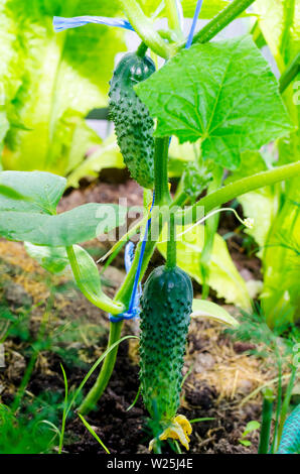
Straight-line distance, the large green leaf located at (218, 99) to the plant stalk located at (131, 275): 17.5 cm.
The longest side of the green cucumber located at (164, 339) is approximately 10.6 cm.
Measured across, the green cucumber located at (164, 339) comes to 3.0 cm.
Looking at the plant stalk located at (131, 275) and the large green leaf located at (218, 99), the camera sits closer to the large green leaf.
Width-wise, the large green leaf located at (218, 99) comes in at 9.3 cm.
